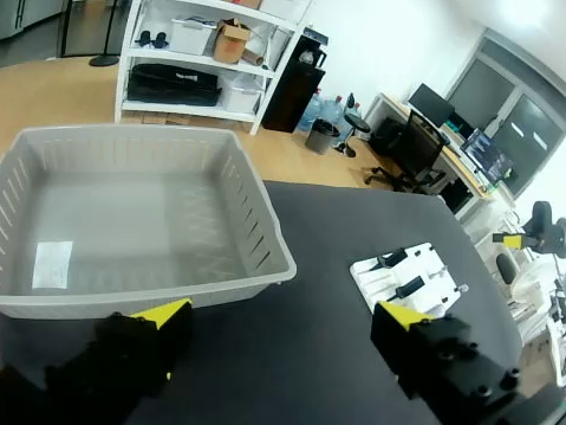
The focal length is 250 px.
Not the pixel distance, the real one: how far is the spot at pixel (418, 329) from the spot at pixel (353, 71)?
279.2 centimetres
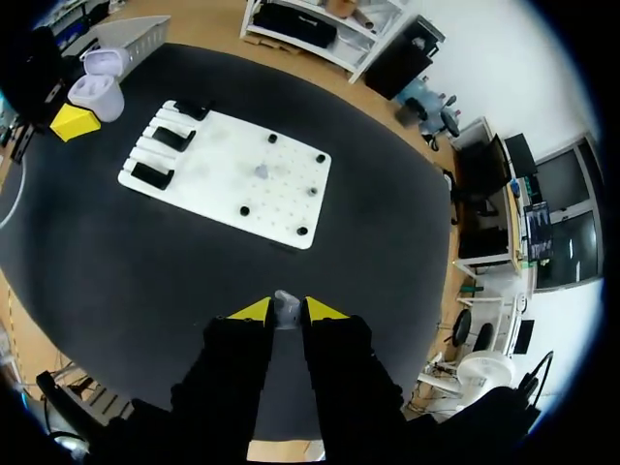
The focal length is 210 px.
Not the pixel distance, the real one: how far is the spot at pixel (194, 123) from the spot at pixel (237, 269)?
22.6 centimetres
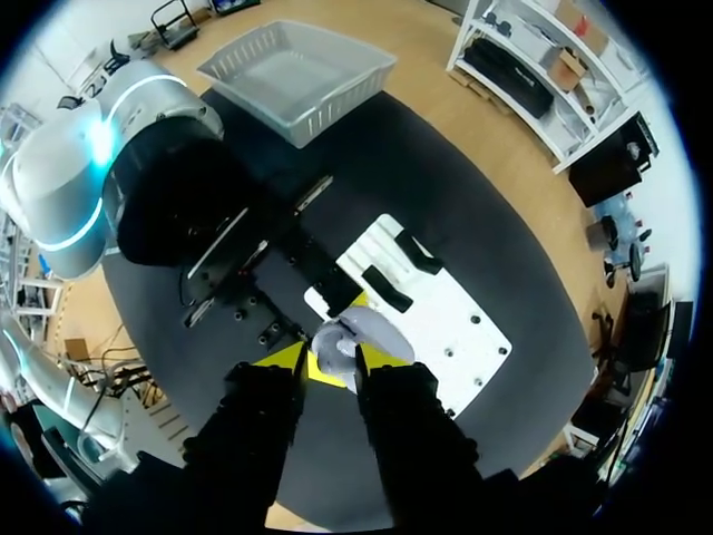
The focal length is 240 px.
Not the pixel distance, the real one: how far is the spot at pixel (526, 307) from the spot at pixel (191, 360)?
54.9 centimetres
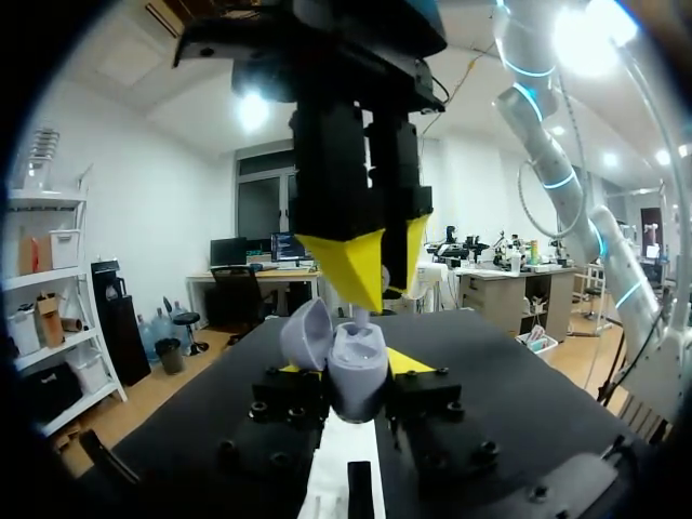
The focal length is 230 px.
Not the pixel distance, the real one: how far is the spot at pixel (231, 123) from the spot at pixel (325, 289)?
239.9 centimetres
